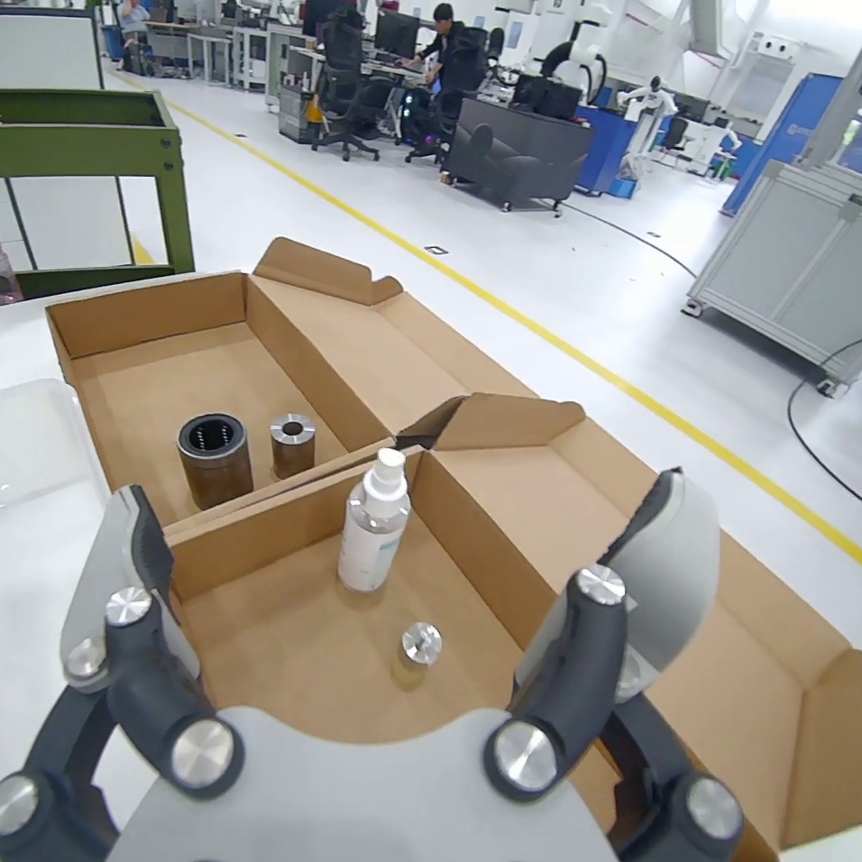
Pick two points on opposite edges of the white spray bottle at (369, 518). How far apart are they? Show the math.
True size ~ 4.0 cm
Endpoints: (345, 510), (404, 530)
Size in the image = sqrt((404 - 345)**2 + (530 - 510)**2) = 62 px
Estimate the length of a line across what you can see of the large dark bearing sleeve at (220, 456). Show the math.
True size ~ 4.9 cm
Endpoints: (183, 468), (248, 448)
Size in the image = sqrt((248 - 183)**2 + (468 - 448)**2) = 68 px
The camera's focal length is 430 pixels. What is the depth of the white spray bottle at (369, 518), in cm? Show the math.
Distance = focal length * true size / size in the image = 430 * 4.0 / 62 = 27.7 cm
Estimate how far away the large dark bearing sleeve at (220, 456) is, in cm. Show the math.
Distance = focal length * true size / size in the image = 430 * 4.9 / 68 = 31.0 cm
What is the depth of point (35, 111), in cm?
68.6
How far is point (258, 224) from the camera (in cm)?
233.9
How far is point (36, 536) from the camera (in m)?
0.334
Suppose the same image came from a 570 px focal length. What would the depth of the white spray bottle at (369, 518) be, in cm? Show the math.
Distance = focal length * true size / size in the image = 570 * 4.0 / 62 = 36.8 cm
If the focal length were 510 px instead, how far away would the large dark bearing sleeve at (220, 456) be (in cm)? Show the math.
Distance = focal length * true size / size in the image = 510 * 4.9 / 68 = 36.8 cm
